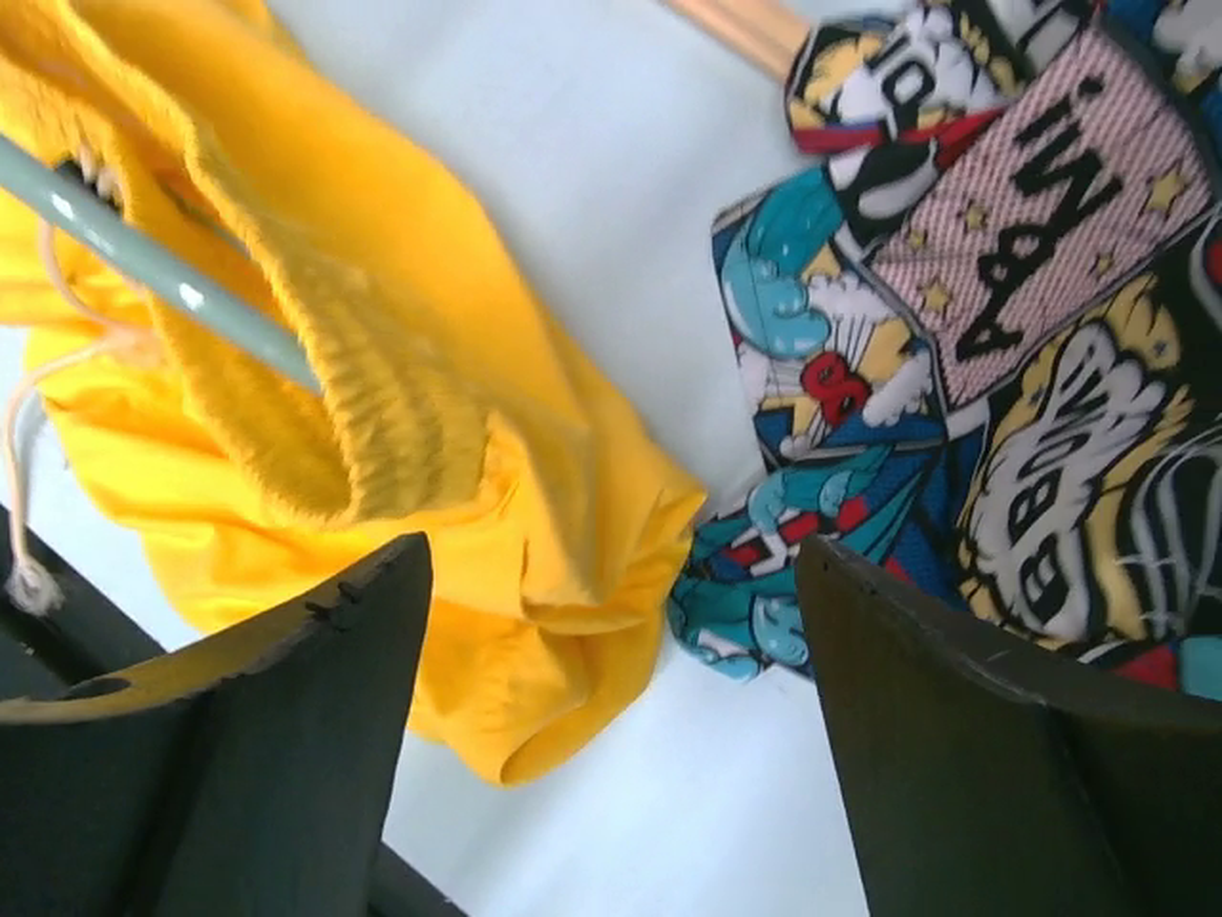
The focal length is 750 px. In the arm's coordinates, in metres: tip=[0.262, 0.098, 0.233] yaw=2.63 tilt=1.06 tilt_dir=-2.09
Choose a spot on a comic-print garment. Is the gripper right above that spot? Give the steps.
Comic-print garment: pixel (1007, 440)
Going straight down, the gripper lands at: (618, 568)
Gap right in the picture: about 0.151 m
Gap up in the picture: about 0.047 m
Picture right, in the arm's axes = (cos(yaw), sin(yaw)) = (cos(2.63), sin(2.63)) = (-0.872, 0.490)
Picture up, in the arm's axes = (-sin(yaw), cos(yaw)) = (-0.490, -0.872)
Move = gap right * picture right + gap up * picture up = 0.151 * (-0.872, 0.490) + 0.047 * (-0.490, -0.872) = (-0.155, 0.033) m
Target = tip + move = (0.262, 0.098) + (-0.155, 0.033) = (0.107, 0.131) m
Length of the move = sqrt((-0.155)^2 + 0.033^2) = 0.158 m
Lined up (within 0.02 m)? 0.158 >= 0.02, so no
